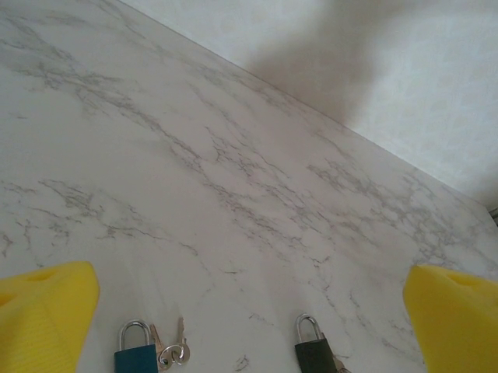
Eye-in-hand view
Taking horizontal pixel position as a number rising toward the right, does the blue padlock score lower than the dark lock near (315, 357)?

Yes.

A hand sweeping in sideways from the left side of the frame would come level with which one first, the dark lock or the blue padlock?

The blue padlock.

